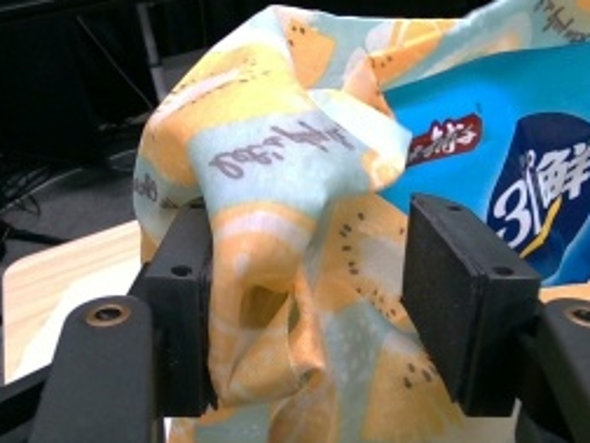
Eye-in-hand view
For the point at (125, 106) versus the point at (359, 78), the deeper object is the point at (125, 106).
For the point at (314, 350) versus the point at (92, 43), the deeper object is the point at (92, 43).
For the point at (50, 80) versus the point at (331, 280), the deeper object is the point at (50, 80).
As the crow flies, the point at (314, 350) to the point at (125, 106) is 2110 mm.
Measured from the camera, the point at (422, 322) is 99 mm away.
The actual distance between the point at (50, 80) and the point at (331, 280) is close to 1710 mm.
